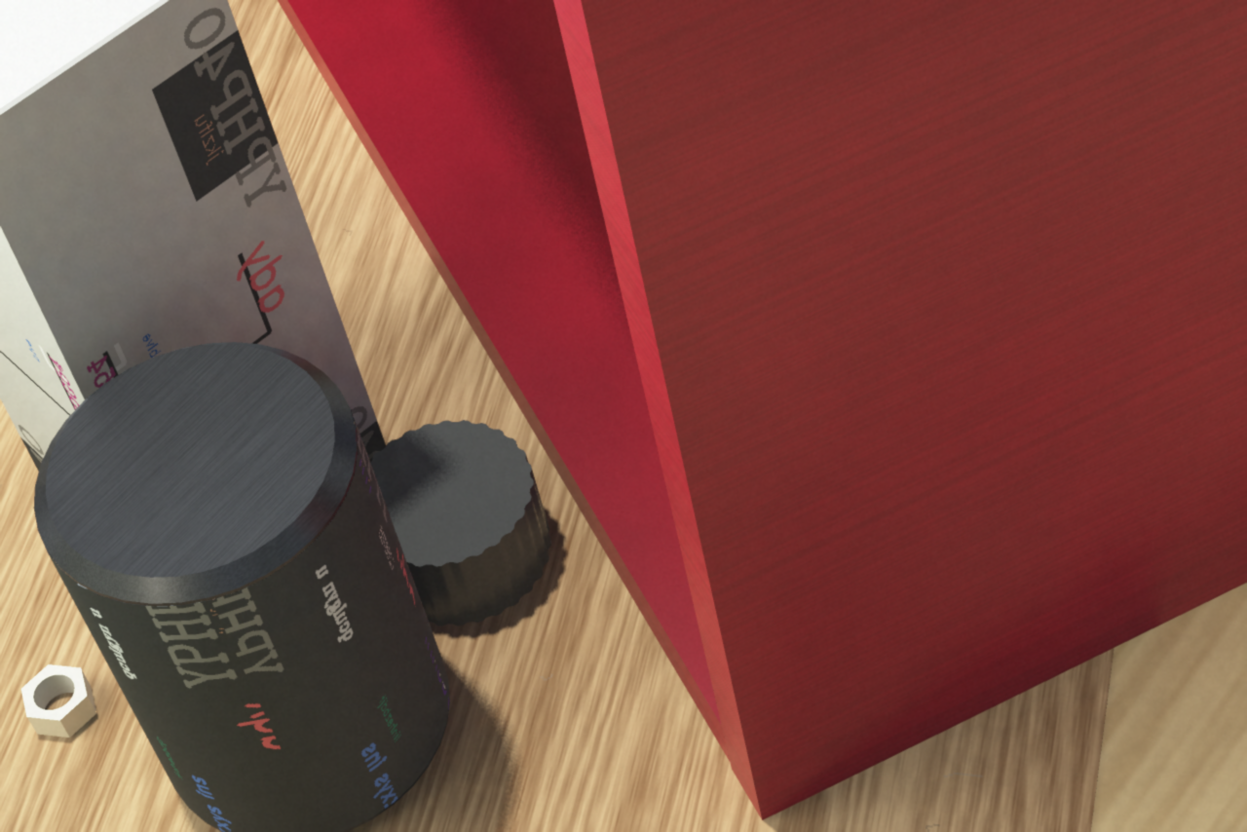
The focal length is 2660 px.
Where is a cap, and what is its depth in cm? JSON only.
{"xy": [465, 518], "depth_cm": 67.6}
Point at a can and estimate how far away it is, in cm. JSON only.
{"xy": [246, 587], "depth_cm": 57.1}
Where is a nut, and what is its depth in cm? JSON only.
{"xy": [52, 688], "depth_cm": 69.0}
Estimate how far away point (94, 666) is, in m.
0.70
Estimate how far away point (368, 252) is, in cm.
77.8
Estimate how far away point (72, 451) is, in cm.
59.7
